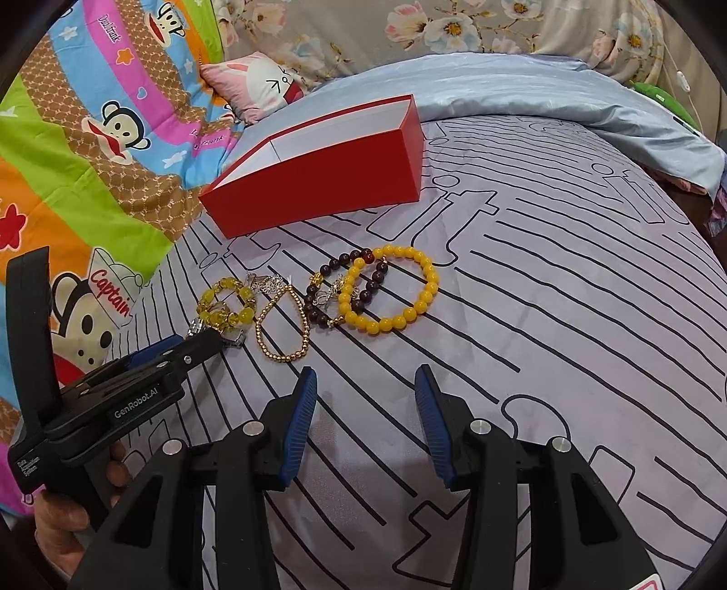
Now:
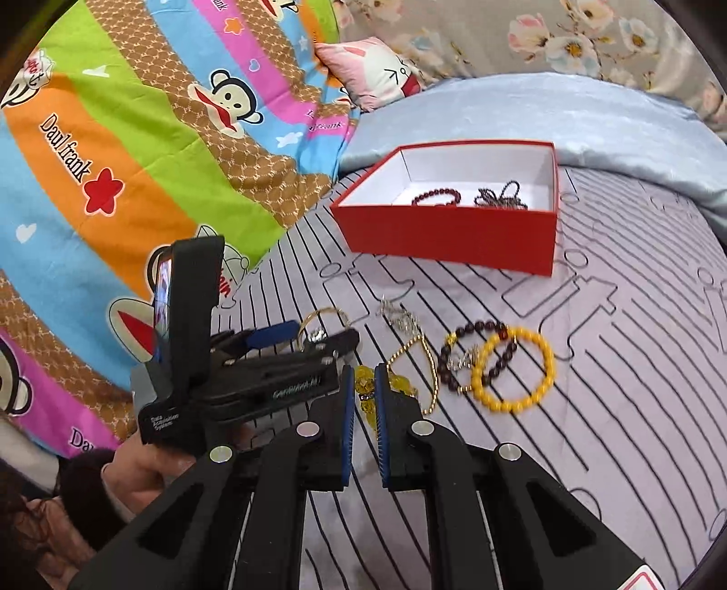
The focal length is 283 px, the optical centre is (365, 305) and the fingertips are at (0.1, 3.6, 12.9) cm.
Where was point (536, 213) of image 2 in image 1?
[378, 134]
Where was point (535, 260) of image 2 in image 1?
[397, 188]
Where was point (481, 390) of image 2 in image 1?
[352, 315]
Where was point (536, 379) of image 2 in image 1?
[417, 290]
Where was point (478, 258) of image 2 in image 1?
[340, 204]
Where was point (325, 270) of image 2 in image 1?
[204, 262]
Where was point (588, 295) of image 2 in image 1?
[464, 205]
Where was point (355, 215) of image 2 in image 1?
[219, 197]
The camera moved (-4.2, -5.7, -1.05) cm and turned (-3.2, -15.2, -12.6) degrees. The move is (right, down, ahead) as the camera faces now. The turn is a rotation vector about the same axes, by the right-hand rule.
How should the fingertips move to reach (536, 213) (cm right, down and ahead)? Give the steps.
Same point in image 1: (378, 134)
Lens distortion: too large to triangulate
Estimated depth ≈ 17.2 cm
Right of the camera ≈ 12.6 cm
Down from the camera ≈ -6.8 cm
From the fingertips = (right, down, depth) − fingertips = (12.6, -6.8, 17.2) − (0.1, 3.6, 12.9) = (12.5, -10.4, 4.3) cm
Is that point where the fingertips would close? no
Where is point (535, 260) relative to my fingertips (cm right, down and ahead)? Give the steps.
Same point in image 1: (397, 188)
Lens distortion: noticeable, but triangulation still works here
With the camera's turn undone = (397, 188) rotated by (3.2, 15.2, 12.6) degrees = (509, 178)
Shift in y = 178 − 260 = -82 px
Pixels from centre = 178 − 305 = -127 px
Depth = (focal length × move down − pixels from centre × move ahead) / shift = (283 × (-5.7) − (-127) × (-1.05)) / (-82) = (-1613.1 − 133.35) / (-82) = -1746.45 / (-82) = 21.3 cm
Right of the camera ≈ 15.0 cm
Down from the camera ≈ -4.0 cm
From the fingertips = (right, down, depth) − fingertips = (15.0, -4.0, 21.3) − (0.1, 3.6, 12.9) = (14.9, -7.6, 8.4) cm
Is that point where the fingertips would close? no
